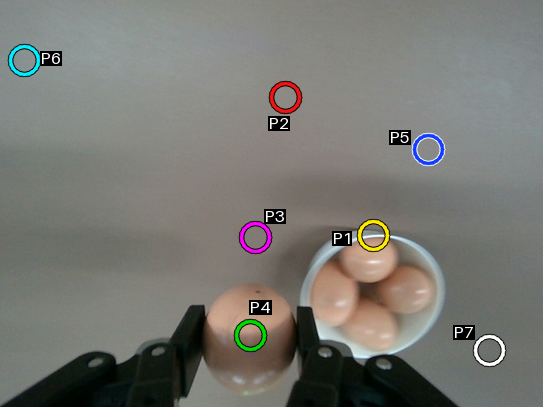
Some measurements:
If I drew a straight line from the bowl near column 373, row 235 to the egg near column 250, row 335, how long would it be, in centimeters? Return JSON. {"estimate_cm": 16.6}
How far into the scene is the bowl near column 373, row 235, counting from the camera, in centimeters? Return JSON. {"estimate_cm": 27.2}
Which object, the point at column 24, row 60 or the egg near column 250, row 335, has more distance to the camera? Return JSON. {"estimate": "point at column 24, row 60"}
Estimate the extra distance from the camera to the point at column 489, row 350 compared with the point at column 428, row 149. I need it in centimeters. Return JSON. {"estimate_cm": 5.1}
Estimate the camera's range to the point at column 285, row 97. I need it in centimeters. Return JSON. {"estimate_cm": 27.8}
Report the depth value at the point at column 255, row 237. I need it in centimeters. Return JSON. {"estimate_cm": 30.8}
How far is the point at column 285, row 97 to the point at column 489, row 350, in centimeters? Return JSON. {"estimate_cm": 33.3}
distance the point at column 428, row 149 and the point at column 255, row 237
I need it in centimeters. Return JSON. {"estimate_cm": 17.5}
